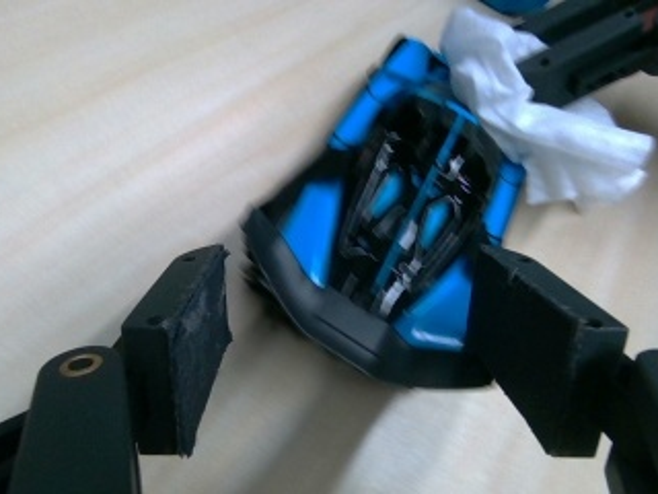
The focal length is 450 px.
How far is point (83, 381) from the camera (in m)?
0.060
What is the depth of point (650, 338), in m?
0.165
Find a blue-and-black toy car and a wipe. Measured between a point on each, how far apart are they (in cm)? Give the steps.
Blue-and-black toy car: at (367, 235), depth ~ 12.2 cm
Wipe: at (580, 155), depth ~ 14.0 cm
Gap across the image ~ 7.4 cm
Depth gap = 14.0 - 12.2 = 1.8 cm
Total distance = sqrt(gap across the image**2 + depth gap**2) = sqrt(7.4**2 + 1.8**2) = 7.6 cm
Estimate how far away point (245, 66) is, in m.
0.174
